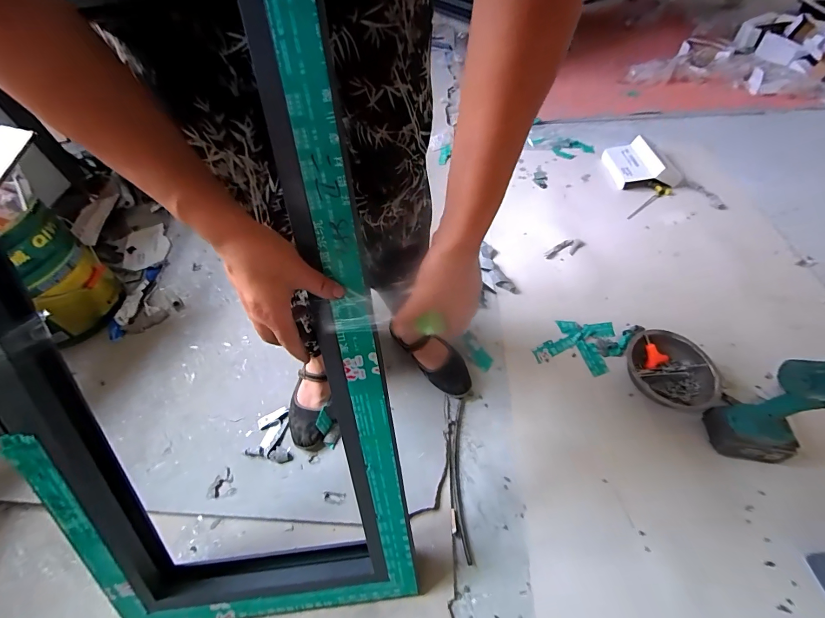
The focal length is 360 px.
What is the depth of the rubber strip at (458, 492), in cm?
71.3
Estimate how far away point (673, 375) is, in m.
0.745
